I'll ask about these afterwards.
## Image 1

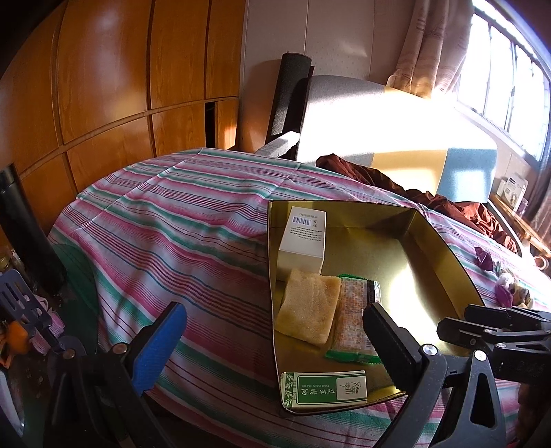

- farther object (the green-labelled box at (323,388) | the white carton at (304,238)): the white carton
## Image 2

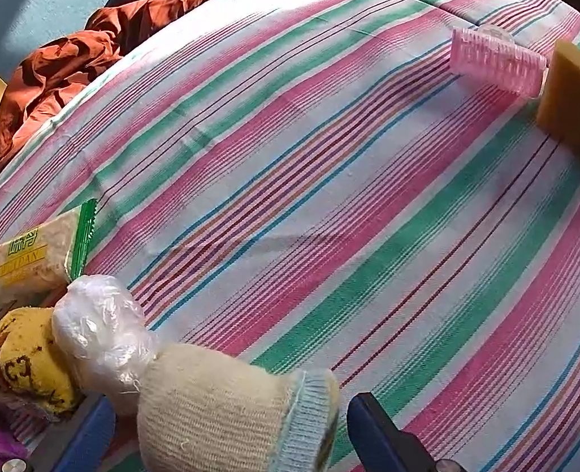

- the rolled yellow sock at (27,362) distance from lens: 11.6 cm
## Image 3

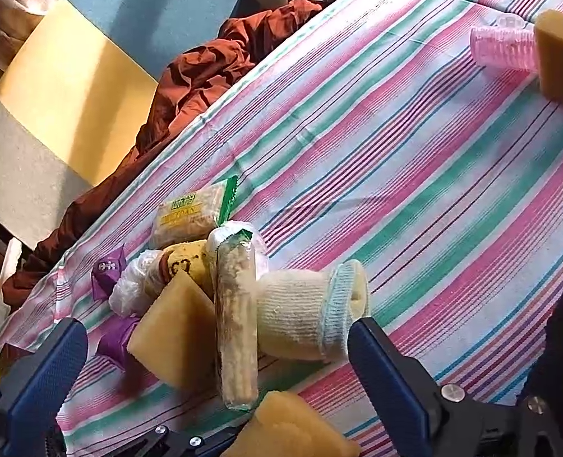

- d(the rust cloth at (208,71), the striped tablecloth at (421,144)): 49.7 cm
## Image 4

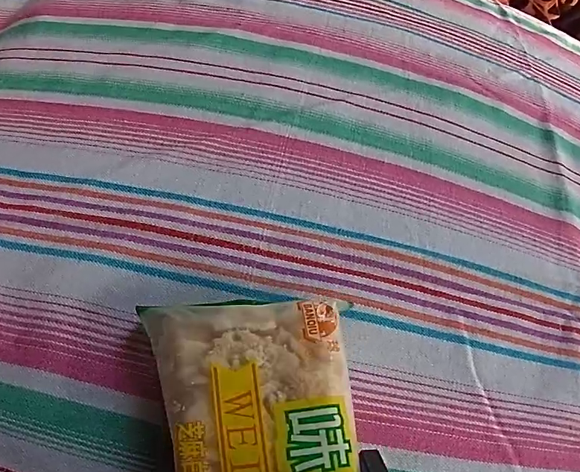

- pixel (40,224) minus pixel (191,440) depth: 6.9 cm
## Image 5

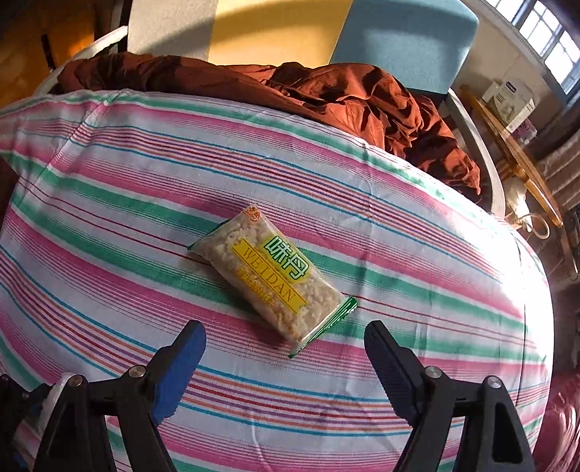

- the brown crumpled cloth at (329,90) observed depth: 32.4 cm
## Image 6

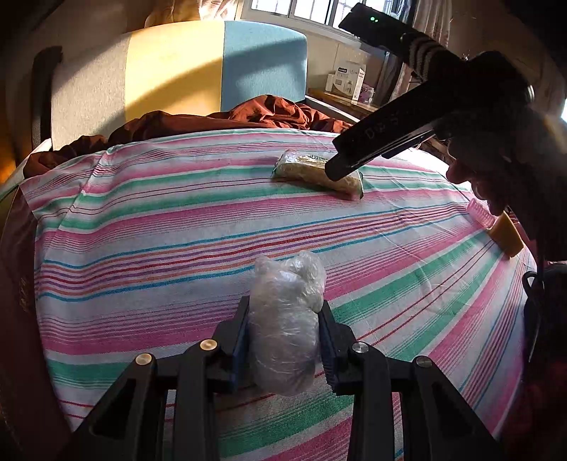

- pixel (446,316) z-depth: 13.6 cm
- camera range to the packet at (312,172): 22.3 cm
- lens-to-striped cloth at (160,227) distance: 15.1 cm
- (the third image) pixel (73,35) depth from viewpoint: 72.3 cm
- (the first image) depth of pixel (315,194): 43.7 cm
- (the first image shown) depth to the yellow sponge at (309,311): 19.3 cm
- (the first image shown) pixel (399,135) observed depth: 78.6 cm
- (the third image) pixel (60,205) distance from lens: 95.6 cm
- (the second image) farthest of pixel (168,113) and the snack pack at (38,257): pixel (168,113)
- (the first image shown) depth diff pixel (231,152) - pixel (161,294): 39.4 cm
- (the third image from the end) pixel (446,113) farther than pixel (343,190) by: 4.1 cm
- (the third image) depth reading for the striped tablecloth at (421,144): 24.4 cm
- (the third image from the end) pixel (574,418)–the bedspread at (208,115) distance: 21.0 cm
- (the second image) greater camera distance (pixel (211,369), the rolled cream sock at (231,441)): pixel (211,369)
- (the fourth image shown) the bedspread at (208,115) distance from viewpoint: 20.7 cm
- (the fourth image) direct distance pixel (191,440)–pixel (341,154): 14.6 cm
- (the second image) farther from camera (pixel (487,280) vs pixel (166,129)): pixel (166,129)
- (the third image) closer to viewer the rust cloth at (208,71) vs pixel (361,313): pixel (361,313)
